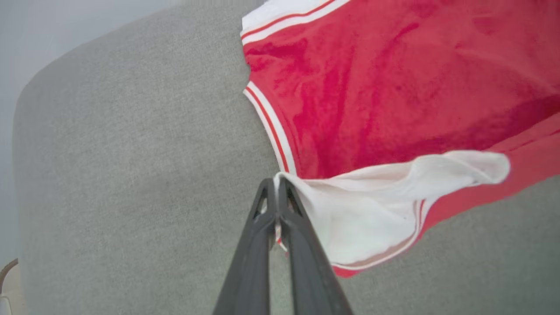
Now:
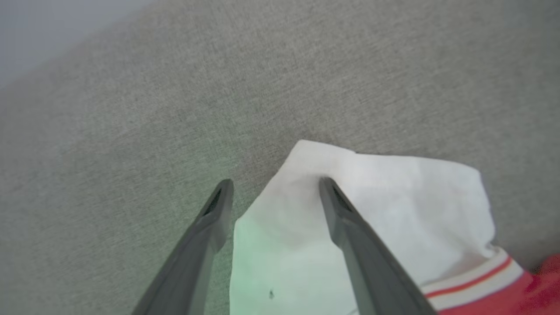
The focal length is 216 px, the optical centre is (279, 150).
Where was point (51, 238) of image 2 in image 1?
[155, 82]
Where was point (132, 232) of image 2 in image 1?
[208, 72]
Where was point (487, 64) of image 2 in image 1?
out of view
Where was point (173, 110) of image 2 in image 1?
[235, 17]
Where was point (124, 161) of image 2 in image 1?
[207, 40]
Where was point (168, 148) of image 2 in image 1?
[232, 32]
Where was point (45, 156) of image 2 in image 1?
[158, 43]
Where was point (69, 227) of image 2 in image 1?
[168, 75]
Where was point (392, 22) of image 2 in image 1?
out of view
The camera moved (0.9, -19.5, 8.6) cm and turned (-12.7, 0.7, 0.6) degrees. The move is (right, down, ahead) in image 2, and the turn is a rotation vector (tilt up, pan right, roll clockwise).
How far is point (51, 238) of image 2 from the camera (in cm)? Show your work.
Match in image 1: (155, 82)
Lens distortion: too large to triangulate
Depth ~ 14.3 cm
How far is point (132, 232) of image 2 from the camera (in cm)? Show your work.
Match in image 1: (208, 72)
Lens distortion: small
With the camera's turn undone = (208, 72) rotated by (12.7, -0.7, -0.6) degrees = (195, 12)
Shift in y = 12 - 232 = -220 px
Pixels from centre = 12 - 150 = -138 px
Depth = (focal length * move down - pixels from centre * move ahead) / shift = (216 * (-19.5) - (-138) * 8.6) / (-220) = (-4212 - (-1186.8)) / (-220) = -3025.2 / (-220) = 13.8 cm
